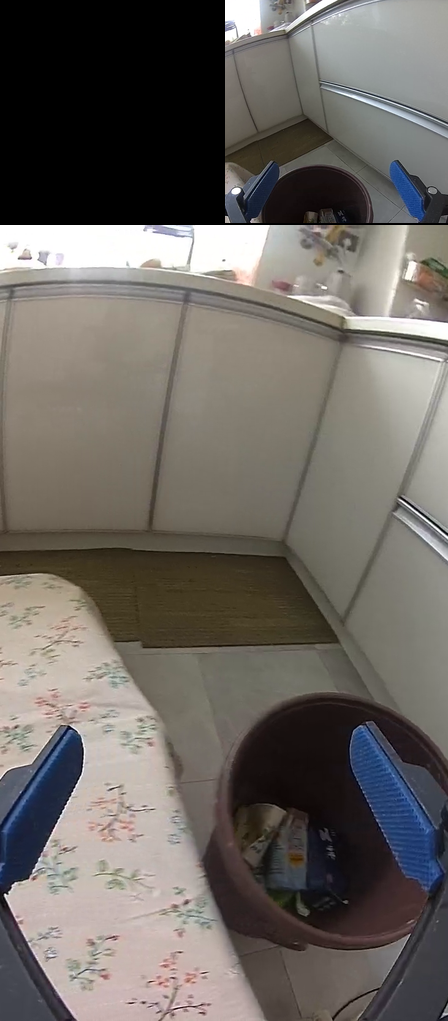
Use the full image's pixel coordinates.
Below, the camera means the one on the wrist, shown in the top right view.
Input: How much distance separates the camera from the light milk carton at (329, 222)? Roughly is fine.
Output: It's about 35 centimetres away.
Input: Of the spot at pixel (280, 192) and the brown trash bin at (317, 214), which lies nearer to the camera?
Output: The spot at pixel (280, 192), it seems.
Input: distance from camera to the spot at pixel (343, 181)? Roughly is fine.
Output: Somewhere near 32 centimetres.
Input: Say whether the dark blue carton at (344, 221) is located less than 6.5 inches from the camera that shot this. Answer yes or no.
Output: no
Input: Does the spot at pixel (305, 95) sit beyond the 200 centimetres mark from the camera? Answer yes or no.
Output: no
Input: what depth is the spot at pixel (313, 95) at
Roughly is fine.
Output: It's about 80 centimetres away.
